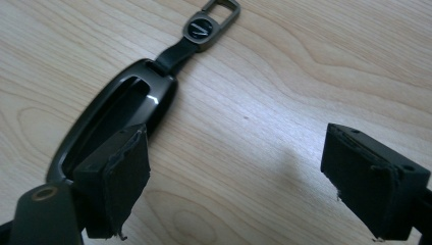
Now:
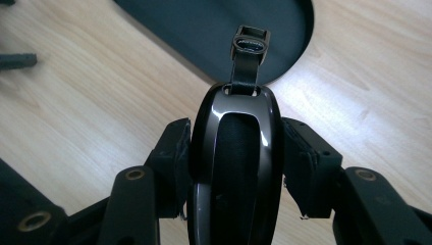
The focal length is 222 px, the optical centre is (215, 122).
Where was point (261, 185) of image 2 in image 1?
moved
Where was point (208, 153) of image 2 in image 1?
moved
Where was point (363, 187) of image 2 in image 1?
on the gripper
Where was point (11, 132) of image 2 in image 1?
out of view
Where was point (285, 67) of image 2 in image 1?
out of view
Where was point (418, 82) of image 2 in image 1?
out of view
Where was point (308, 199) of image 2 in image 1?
on the gripper
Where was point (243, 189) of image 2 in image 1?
moved
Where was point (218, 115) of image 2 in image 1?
moved
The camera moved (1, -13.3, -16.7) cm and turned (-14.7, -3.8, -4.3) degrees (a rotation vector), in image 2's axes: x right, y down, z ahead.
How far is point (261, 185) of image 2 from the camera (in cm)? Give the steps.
Same point in image 1: it moved, so can't triangulate
Depth by eye ≈ 9.0 cm
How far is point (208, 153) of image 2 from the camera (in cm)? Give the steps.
Same point in image 1: it moved, so can't triangulate
Depth by eye ≈ 9.1 cm
